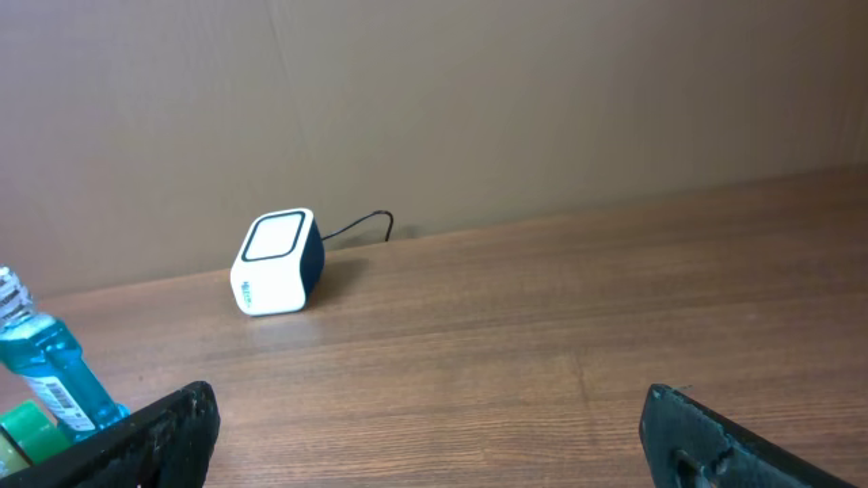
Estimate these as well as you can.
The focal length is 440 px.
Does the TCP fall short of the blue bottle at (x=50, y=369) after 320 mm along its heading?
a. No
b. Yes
a
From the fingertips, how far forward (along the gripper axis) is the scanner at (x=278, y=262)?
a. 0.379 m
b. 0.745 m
a
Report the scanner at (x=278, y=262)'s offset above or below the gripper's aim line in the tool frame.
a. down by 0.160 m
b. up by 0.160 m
a
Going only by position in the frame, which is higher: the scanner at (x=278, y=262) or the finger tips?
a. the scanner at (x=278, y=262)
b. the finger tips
a
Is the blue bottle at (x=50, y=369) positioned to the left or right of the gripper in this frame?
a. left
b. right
a
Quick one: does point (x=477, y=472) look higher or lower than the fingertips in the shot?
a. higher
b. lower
b
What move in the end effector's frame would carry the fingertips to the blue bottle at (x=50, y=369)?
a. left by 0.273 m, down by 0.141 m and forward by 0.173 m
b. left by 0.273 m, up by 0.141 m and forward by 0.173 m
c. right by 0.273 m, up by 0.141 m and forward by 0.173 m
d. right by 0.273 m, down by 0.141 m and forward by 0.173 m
a
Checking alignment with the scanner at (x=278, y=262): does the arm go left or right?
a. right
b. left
b
